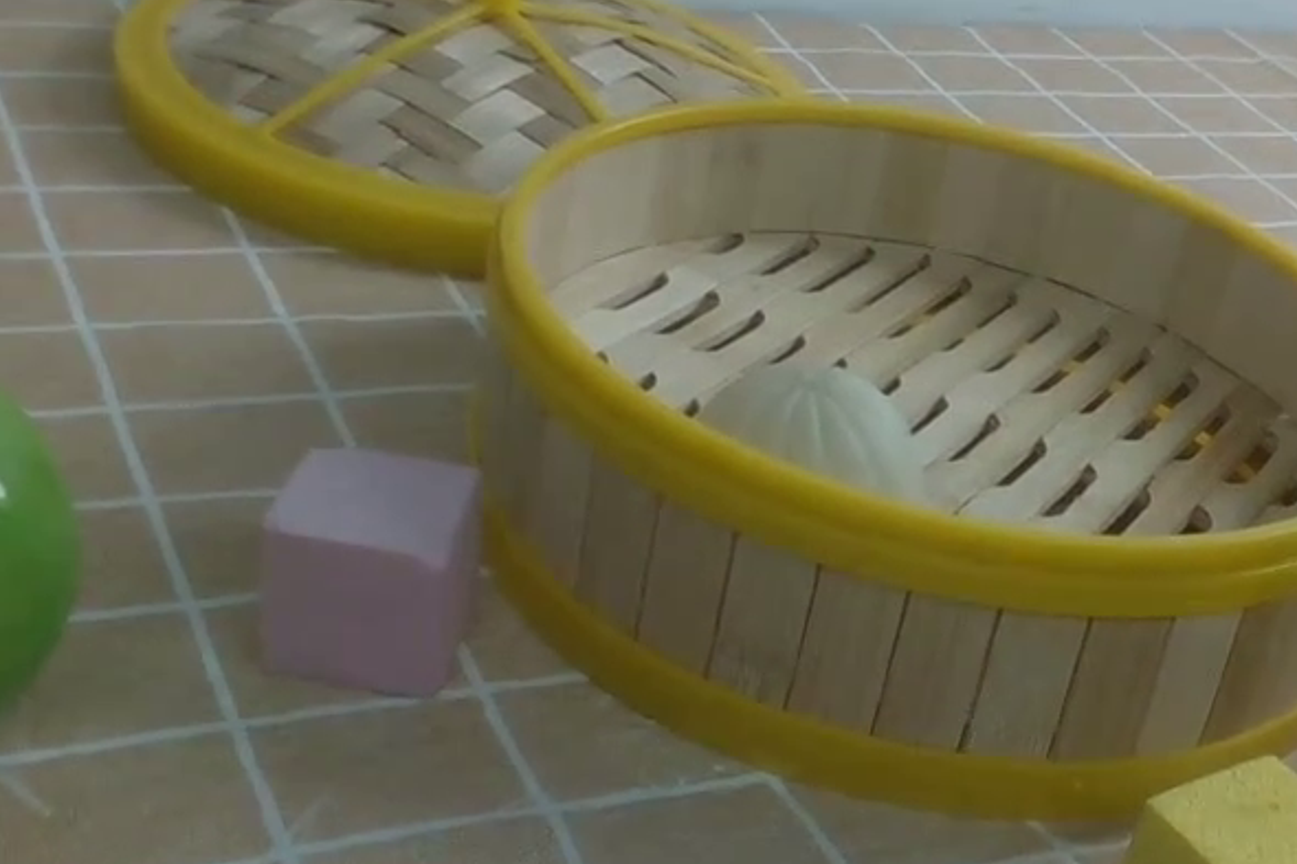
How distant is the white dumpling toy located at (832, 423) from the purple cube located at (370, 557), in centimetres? 9.3cm
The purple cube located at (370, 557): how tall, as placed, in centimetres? 3.4cm
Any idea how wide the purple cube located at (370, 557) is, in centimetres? 3.9cm
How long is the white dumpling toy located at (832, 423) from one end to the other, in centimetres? 4.1cm
